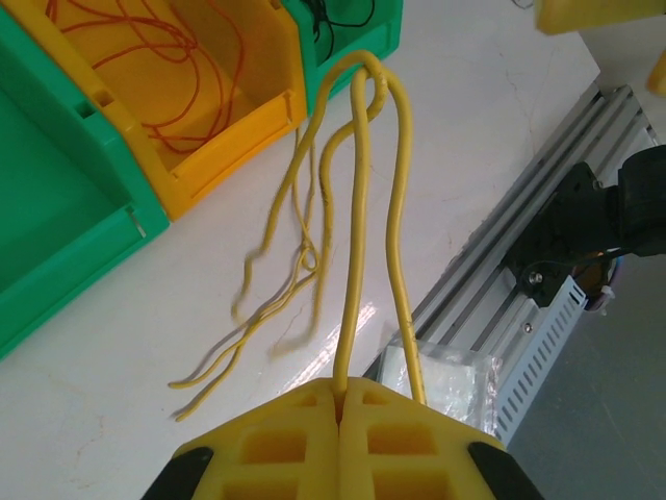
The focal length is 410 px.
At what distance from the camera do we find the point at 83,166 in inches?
8.95

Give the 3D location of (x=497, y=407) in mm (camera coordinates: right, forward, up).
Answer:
(149, 369, -143)

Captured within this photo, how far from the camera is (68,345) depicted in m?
0.226

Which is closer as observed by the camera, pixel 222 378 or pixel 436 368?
pixel 222 378

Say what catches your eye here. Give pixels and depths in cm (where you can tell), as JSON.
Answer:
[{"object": "pale yellow cable", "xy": [360, 207]}, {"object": "orange bin", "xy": [234, 130], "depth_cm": 24.4}]

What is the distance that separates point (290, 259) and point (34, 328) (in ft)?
0.511

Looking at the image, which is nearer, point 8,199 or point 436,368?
point 8,199

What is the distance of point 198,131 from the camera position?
0.277 metres

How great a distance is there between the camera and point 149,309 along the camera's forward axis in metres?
0.249

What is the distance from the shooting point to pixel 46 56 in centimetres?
17.4

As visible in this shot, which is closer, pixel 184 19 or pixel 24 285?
pixel 24 285

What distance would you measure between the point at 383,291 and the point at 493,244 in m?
0.146

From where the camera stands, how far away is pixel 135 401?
0.237 m

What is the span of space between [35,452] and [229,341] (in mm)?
113

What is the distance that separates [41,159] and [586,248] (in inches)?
18.23

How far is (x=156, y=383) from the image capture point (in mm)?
243

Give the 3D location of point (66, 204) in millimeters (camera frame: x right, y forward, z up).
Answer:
(-154, 234, 26)

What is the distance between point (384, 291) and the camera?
332 mm
